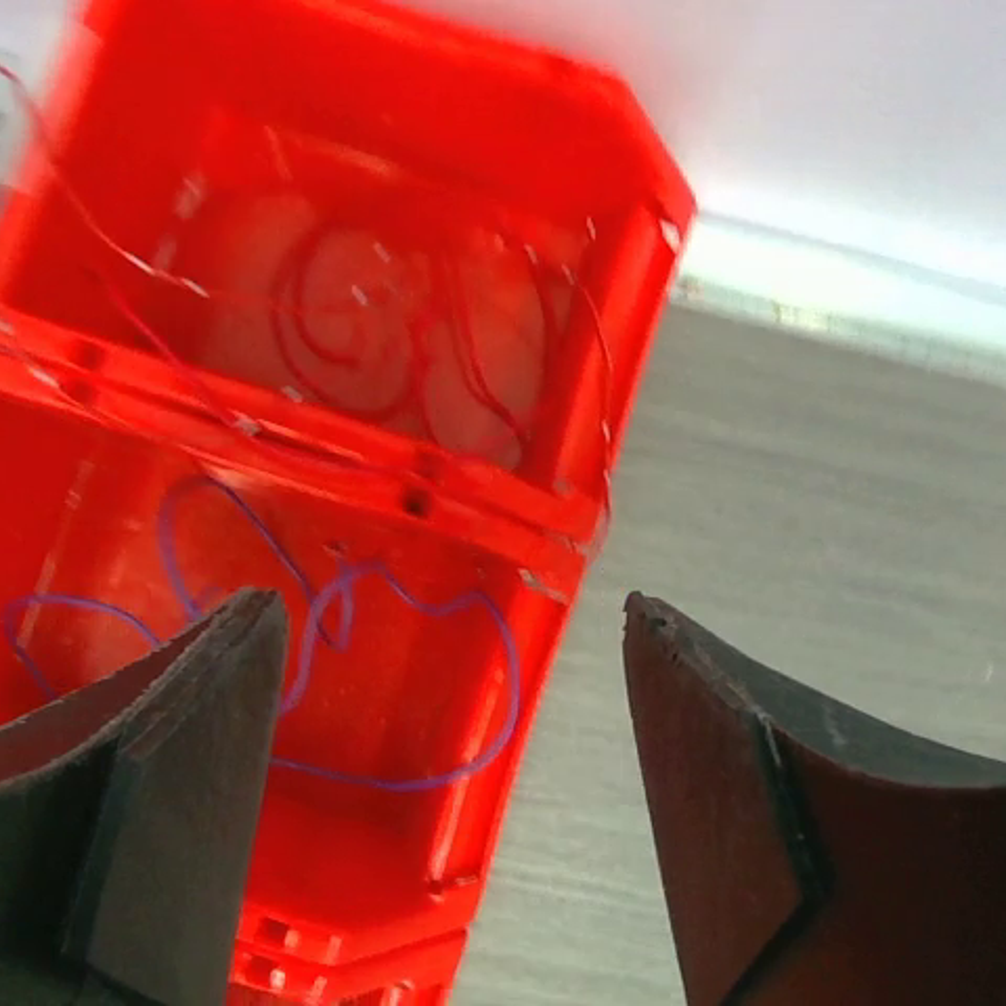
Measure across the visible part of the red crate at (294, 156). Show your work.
True size ≈ 17.8 cm
Edge pixels: (46, 122), (653, 323)
Size in the image = √((653 - 46)² + (323 - 122)²) = 639 px
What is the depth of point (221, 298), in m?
0.285
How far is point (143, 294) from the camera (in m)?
0.266
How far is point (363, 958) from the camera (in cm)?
21.1
